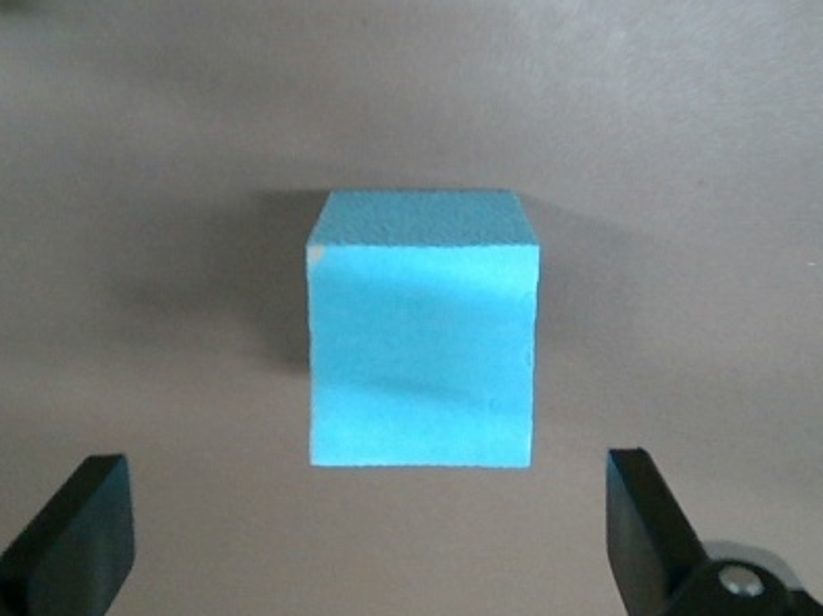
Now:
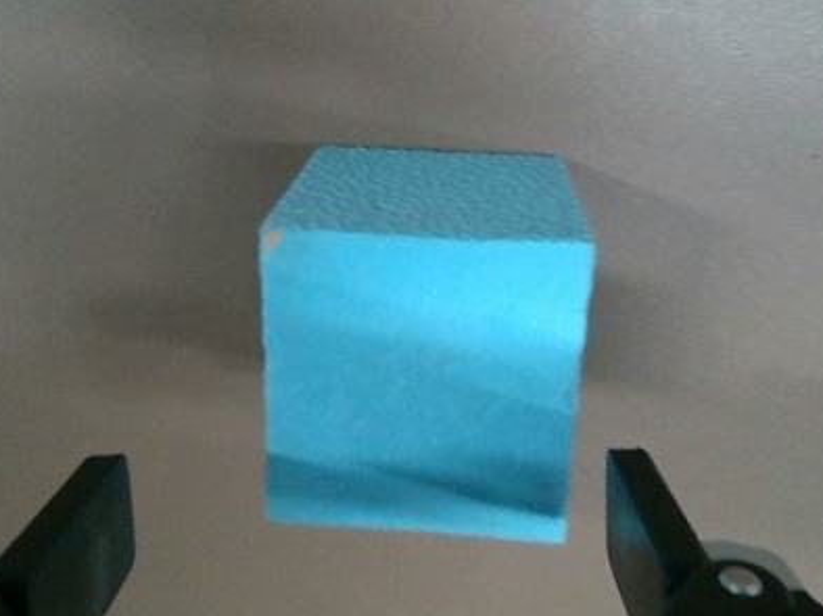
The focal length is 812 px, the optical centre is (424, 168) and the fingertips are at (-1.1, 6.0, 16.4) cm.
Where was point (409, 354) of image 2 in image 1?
[413, 333]
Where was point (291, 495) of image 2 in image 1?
[329, 444]
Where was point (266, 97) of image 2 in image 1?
[290, 154]
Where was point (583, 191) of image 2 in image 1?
[532, 215]
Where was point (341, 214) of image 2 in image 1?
[360, 234]
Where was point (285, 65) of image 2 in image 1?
[304, 130]
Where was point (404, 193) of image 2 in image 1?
[402, 219]
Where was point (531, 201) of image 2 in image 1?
[494, 222]
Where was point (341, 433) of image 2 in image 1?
[366, 393]
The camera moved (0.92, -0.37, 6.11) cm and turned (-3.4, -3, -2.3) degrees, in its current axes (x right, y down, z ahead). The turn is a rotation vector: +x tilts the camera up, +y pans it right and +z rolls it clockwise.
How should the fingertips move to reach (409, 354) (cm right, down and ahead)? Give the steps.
Same point in image 1: (413, 333)
Lens distortion: small
Corrected for the turn = (413, 333) rotated by (3.4, 3, 2.3) degrees = (450, 284)
Parallax in y = 284 − 354 = -70 px
Pixels from centre = 284 − 168 = 116 px
Depth = (focal length × move down − pixels from centre × move ahead) ÷ parallax = (812 × (-0.37) − 116 × 6.11) ÷ (-70) = (-300.44 − 708.76) ÷ (-70) = -1009.2 ÷ (-70) = 14.4 cm
Right of the camera = (x − centre x) × depth ÷ focal length = (409 − 424) × 14.4 ÷ 812 = -0.3 cm
Down from the camera = (y − centre y) × depth ÷ focal length = (354 − 168) × 14.4 ÷ 812 = 3.3 cm
Offset = (right, down, depth) − fingertips = (-0.3, 3.3, 14.4) − (-1.1, 6.0, 16.4) = (0.8, -2.7, -2.0) cm
Between the fingers? no
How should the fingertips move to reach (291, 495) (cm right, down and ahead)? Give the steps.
Same point in image 1: (329, 444)
Lens distortion: small
Corrected for the turn = (329, 444) rotated by (3.4, 3, 2.3) degrees = (363, 387)
Parallax in y = 387 − 495 = -108 px
Pixels from centre = 387 − 168 = 219 px
Depth = (focal length × move down − pixels from centre × move ahead) ÷ parallax = (812 × (-0.37) − 219 × 6.11) ÷ (-108) = (-300.44 − 1338.09) ÷ (-108) = -1638.53 ÷ (-108) = 15.2 cm
Right of the camera = (x − centre x) × depth ÷ focal length = (291 − 424) × 15.2 ÷ 812 = -2.5 cm
Down from the camera = (y − centre y) × depth ÷ focal length = (495 − 168) × 15.2 ÷ 812 = 6.1 cm
Offset = (right, down, depth) − fingertips = (-2.5, 6.1, 15.2) − (-1.1, 6.0, 16.4) = (-1.4, 0.1, -1.2) cm
Between the fingers? yes
